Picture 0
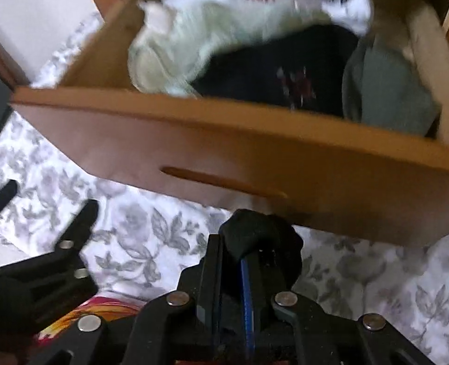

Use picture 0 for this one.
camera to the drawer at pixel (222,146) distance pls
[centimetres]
Around 16.0 centimetres.

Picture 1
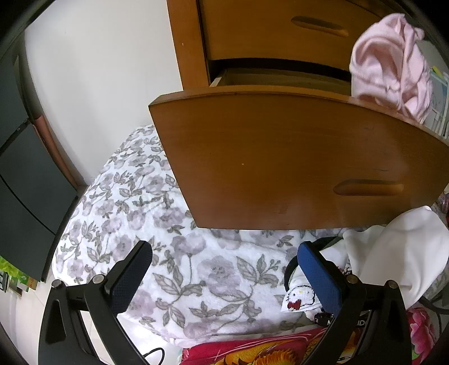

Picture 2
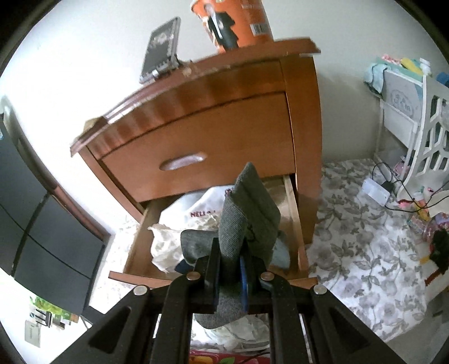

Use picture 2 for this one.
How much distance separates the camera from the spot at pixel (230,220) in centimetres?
It's roughly 10.4 centimetres from the lens.

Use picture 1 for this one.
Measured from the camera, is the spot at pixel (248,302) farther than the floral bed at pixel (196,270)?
No.

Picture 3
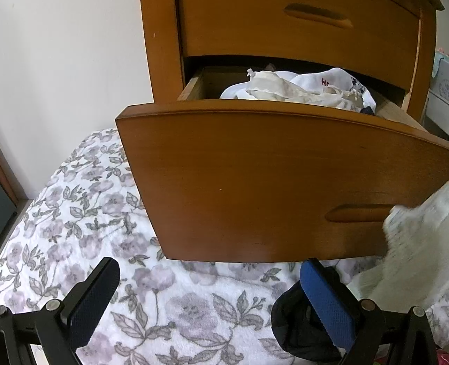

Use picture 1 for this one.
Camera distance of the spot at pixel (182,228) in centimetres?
It's about 33.6 centimetres away.

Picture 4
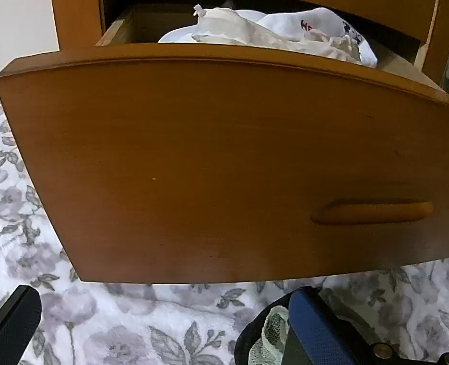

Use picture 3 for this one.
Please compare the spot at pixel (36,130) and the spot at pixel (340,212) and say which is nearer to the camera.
The nearer one is the spot at pixel (340,212).

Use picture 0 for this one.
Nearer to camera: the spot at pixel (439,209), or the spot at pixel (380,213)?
The spot at pixel (439,209), by the look of it.

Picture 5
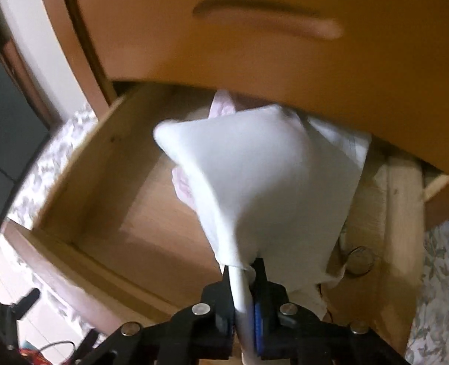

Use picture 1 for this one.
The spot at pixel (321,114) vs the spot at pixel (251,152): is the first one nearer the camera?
Yes.

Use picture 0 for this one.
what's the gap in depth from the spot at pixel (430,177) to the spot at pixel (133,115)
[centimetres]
About 3.6 centimetres.

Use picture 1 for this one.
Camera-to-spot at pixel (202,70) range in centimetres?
I'd say 22.1 centimetres.

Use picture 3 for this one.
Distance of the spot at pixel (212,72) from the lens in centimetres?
Maybe 34.9 centimetres.

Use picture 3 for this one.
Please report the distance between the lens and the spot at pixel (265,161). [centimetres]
I'd estimate 11.9 centimetres.

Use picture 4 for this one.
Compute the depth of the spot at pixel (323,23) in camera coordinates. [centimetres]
About 24.3 centimetres.

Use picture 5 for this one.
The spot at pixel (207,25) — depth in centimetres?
Looks like 13.9 centimetres.

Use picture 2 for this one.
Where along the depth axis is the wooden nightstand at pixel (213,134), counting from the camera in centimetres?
Close to 25.3 centimetres.

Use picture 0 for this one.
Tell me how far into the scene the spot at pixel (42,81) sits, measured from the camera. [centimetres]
61.9 centimetres.

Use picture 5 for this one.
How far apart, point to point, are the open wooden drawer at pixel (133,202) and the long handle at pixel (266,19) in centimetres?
About 22.5 centimetres apart.

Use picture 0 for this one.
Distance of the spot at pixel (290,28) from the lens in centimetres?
Looks like 18.6 centimetres.

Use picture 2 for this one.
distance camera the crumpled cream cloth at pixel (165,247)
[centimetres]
31.1 centimetres, roughly.

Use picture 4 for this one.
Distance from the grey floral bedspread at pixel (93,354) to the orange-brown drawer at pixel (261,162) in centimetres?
Approximately 25.2 centimetres.

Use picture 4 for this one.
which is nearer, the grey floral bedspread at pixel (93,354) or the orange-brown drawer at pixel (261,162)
The orange-brown drawer.

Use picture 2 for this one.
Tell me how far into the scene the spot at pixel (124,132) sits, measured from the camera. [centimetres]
About 24.8 centimetres.

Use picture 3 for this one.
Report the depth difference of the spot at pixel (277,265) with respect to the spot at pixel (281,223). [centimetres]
Roughly 16.0 centimetres farther from the camera.

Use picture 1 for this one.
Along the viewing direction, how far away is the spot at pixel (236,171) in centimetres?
12.5 centimetres or so.

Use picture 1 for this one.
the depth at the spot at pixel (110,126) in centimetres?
It's 74.4 centimetres away.

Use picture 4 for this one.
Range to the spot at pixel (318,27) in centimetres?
Its depth is about 23.8 centimetres.

